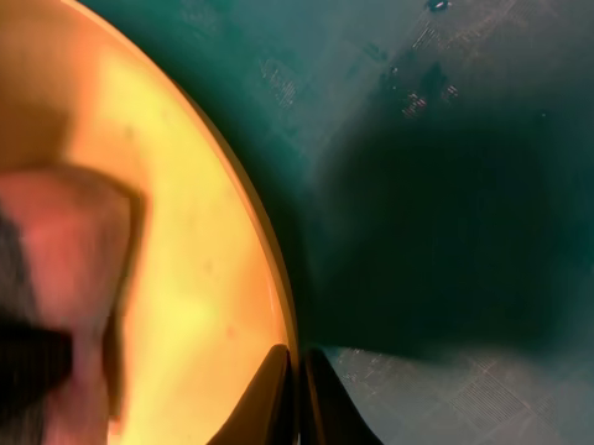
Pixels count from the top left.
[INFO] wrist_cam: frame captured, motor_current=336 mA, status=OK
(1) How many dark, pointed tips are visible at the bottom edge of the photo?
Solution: Two tips
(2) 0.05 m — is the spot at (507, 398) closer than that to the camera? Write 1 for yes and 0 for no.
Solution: 0
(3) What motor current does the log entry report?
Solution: The log entry reports a motor current of 336 mA.
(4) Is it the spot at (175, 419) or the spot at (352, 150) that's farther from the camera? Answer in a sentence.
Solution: Seen from the camera, of the spot at (175, 419) and the spot at (352, 150) the further one is the spot at (175, 419).
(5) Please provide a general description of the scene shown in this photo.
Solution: A glossy yellow-orange object with a curved rim fills the left side, with a blurry pinkish-red and black shape over it. To the right is a dark teal surface with scuff marks and a broad shadow. Dark, pointed gripper tips meet the rim at the bottom edge.
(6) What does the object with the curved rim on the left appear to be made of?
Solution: Possibly smooth plastic
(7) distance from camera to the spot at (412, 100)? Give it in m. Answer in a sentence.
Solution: Looking through the camera, the spot at (412, 100) is about 0.088 m away.
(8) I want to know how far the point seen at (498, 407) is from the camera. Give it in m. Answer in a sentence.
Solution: The camera depth at the point seen at (498, 407) is 0.096 m.
